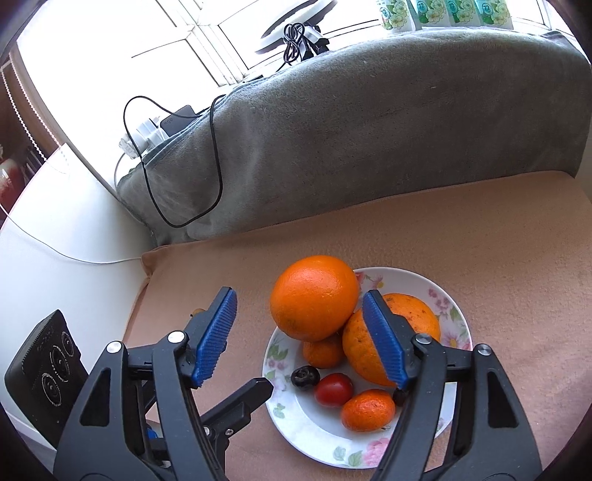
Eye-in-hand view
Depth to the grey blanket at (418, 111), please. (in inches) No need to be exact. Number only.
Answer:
6
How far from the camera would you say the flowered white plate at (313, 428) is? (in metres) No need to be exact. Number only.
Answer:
0.14
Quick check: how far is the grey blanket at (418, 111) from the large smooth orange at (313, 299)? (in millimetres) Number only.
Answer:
185
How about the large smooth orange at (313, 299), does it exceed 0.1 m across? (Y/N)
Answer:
N
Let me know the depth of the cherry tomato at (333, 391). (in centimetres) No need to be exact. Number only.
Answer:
15
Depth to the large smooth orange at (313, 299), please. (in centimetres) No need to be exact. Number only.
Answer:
15
